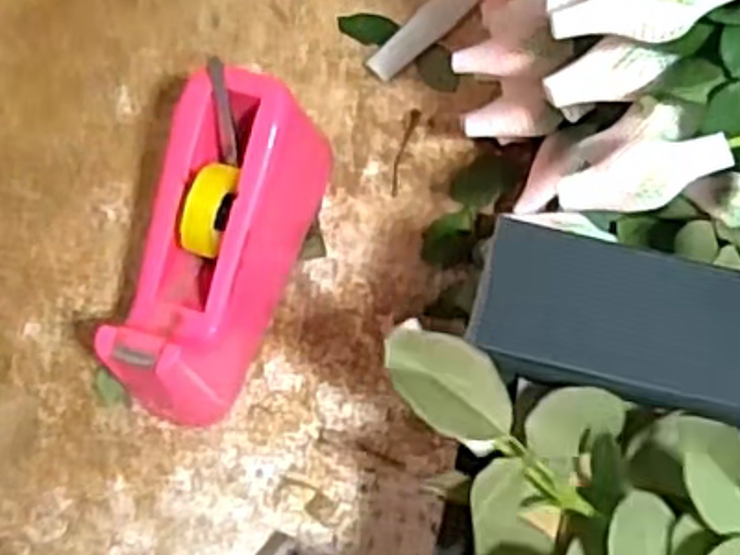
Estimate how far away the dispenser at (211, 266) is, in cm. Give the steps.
Endpoints: (275, 77), (152, 414)
Real size ≈ 21.7 cm
Apparent size = √((275 − 152)² + (414 − 77)²) = 359 px
Focal length ≈ 1040 px
Depth = focal length × real size ÷ apparent size = 1040 × 21.7 ÷ 359 = 62.9 cm
